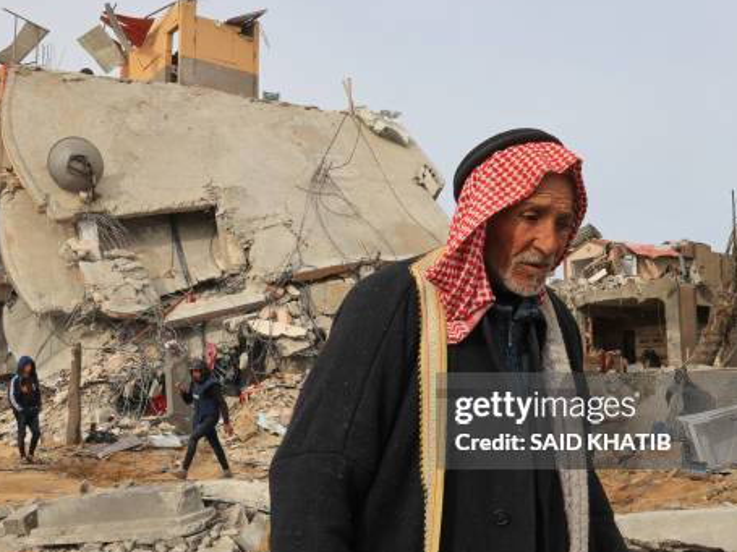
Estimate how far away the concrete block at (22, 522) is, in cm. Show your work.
Edges: (2, 528), (38, 510)
Real size ≈ 33.5 cm
Apparent size = √((38 - 2)² + (528 - 510)²) = 40 px
Focal length ≈ 710 px
Depth = focal length × real size / apparent size = 710 × 33.5 / 40 = 594.6 cm
